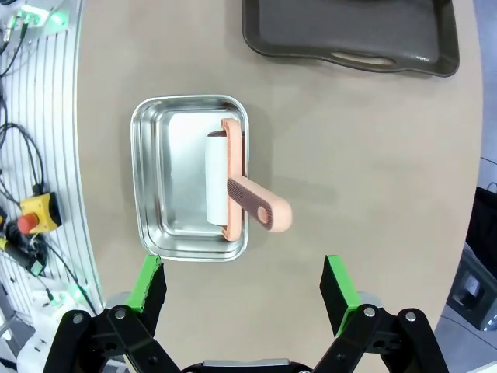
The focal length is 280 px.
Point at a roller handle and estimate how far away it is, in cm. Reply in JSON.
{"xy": [255, 204], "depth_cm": 21.7}
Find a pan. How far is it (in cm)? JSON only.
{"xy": [146, 186], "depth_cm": 32.7}
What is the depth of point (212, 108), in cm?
32.4
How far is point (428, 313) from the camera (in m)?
0.39
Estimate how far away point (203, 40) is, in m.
0.31
